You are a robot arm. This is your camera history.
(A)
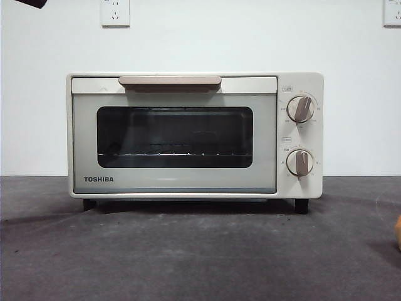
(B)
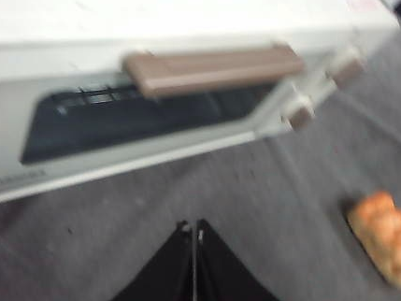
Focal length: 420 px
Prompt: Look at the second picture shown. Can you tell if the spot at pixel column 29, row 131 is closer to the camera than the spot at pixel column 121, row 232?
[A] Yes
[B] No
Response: [A]

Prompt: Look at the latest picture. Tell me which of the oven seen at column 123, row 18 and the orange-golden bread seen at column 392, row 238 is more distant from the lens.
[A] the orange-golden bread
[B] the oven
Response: [A]

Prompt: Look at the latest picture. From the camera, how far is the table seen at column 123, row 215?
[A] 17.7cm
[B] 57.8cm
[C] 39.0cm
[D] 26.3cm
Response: [C]

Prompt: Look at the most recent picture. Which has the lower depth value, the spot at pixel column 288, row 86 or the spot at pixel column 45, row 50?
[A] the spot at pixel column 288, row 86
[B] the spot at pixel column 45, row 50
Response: [B]

